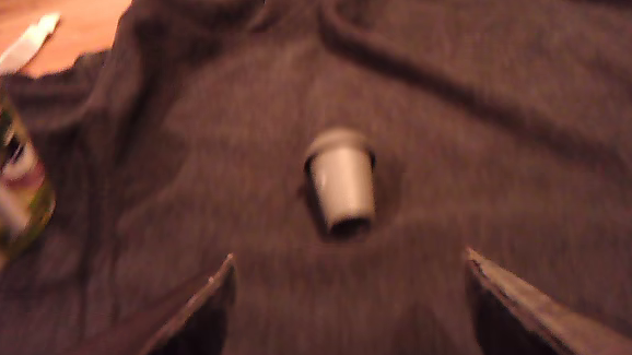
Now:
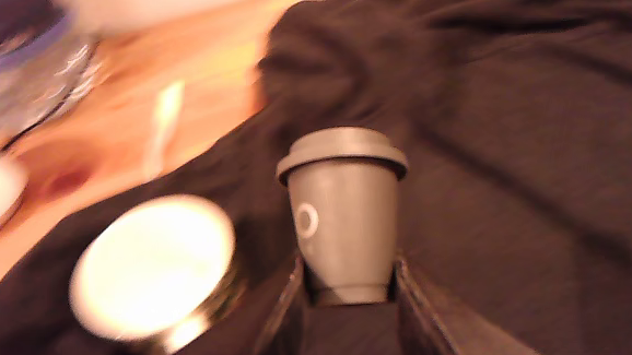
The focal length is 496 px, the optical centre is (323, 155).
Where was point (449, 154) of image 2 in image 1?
[360, 58]
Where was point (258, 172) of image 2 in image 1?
[115, 65]
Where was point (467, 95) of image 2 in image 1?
[389, 11]
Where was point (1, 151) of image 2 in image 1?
out of view
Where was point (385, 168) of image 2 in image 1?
moved
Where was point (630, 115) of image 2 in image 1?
[574, 21]
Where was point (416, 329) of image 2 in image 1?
on the gripper
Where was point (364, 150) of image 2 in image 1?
moved
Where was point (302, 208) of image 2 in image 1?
moved
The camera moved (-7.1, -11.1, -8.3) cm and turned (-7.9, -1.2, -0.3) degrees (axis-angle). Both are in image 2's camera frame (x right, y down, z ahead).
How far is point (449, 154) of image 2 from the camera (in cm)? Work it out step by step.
In image 1: (360, 58)
Lens distortion: small
With the camera's turn undone = (360, 58) rotated by (7.9, 1.2, 0.3) degrees = (373, -15)
Disparity in y = -15 - 154 = -169 px
Pixels from centre = -15 - 155 = -170 px
Depth = (focal length · move down - pixels from centre · move ahead) / disparity = (496 · (-11.1) - (-170) · (-8.3)) / (-169) = (-5505.6 - 1411) / (-169) = -6916.6 / (-169) = 40.9 cm
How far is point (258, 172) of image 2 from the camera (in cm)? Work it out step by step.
In image 1: (115, 65)
Lens distortion: small
With the camera's turn undone = (115, 65) rotated by (7.9, 1.2, 0.3) degrees = (121, -8)
Disparity in y = -8 - 172 = -180 px
Pixels from centre = -8 - 155 = -163 px
Depth = (focal length · move down - pixels from centre · move ahead) / disparity = (496 · (-11.1) - (-163) · (-8.3)) / (-180) = (-5505.6 - 1352.9) / (-180) = -6858.5 / (-180) = 38.1 cm
